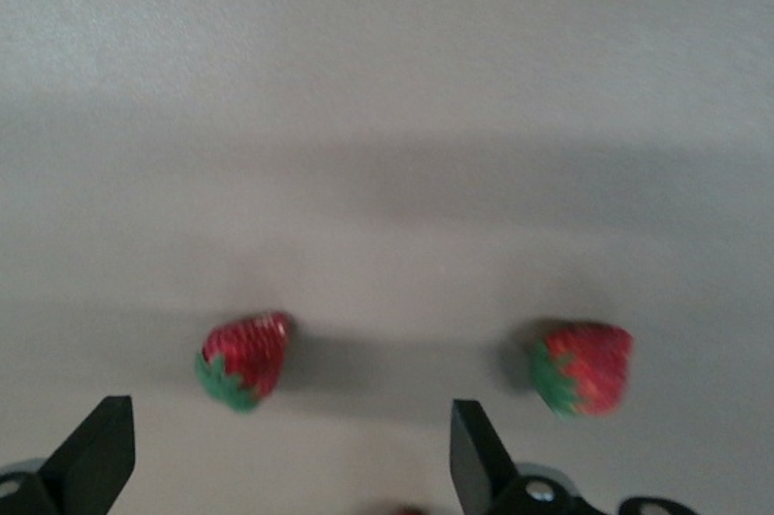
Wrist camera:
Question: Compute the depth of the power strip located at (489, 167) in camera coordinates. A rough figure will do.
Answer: This photo doesn't show any power strip.

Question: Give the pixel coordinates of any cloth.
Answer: The camera can't see the cloth from here.

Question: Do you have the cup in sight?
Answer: no

